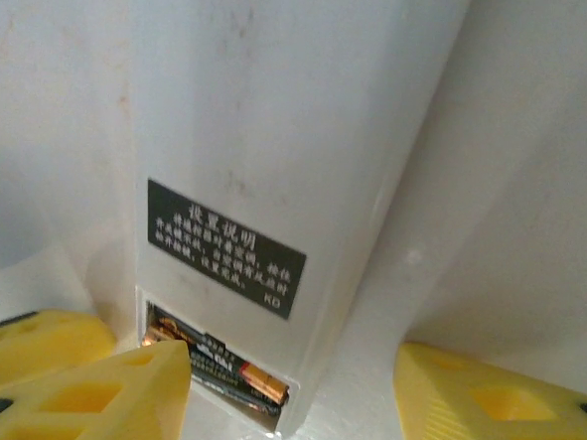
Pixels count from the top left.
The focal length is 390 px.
(1) Quick one: depth of the spot at pixel (185,314)?
Solution: Somewhere near 3.6 inches.
(2) Which sits closer to the camera, the spot at pixel (243,246) or the batteries located at (215,364), in this frame?
Solution: I'd say the spot at pixel (243,246).
(3) Of the two, the spot at pixel (555,376) and the spot at pixel (307,422), which is closest to the camera?
Solution: The nearer one is the spot at pixel (555,376).
